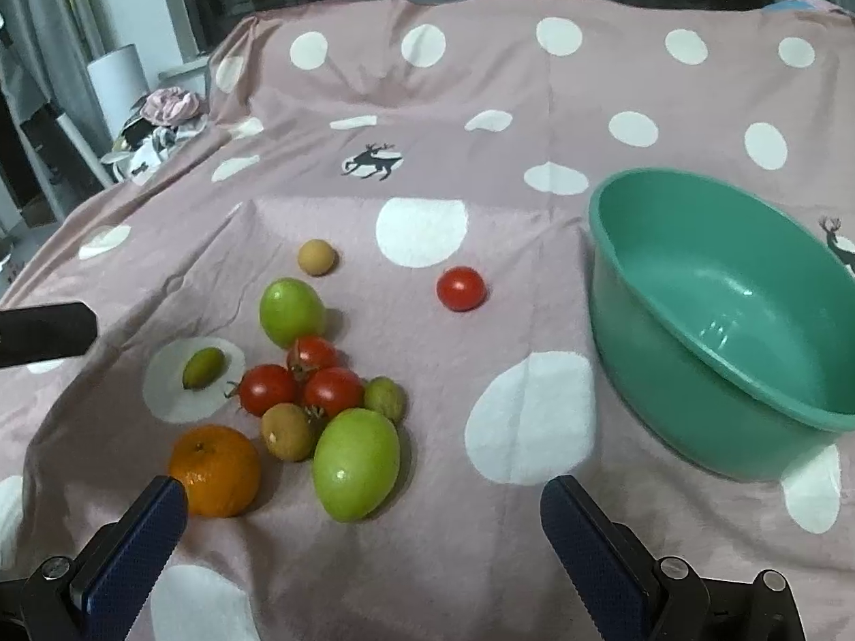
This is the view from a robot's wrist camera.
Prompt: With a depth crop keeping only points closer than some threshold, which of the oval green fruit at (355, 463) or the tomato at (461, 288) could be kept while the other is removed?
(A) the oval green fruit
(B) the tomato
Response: A

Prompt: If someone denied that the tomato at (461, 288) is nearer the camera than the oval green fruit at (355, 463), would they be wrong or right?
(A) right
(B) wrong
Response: A

